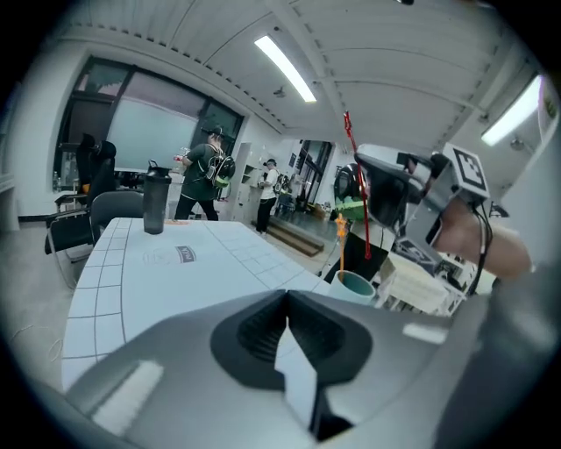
Locate a teal cup and estimate the distance from the camera (m).
Answer: (355, 283), 0.24 m
